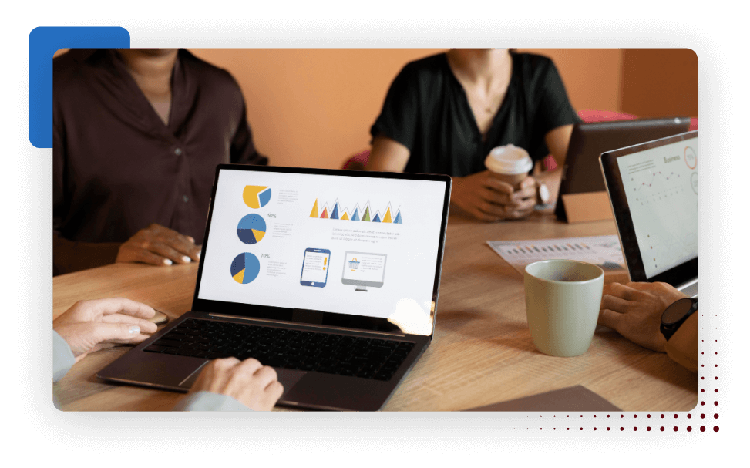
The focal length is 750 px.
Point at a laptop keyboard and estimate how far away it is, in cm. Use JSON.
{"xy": [287, 348], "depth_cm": 87.4}
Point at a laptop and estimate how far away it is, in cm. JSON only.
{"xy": [310, 284], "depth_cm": 95.2}
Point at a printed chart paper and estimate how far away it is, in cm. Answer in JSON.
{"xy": [563, 249], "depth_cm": 125.7}
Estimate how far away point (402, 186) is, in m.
0.974
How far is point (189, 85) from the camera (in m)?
1.876
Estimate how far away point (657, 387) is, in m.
0.802
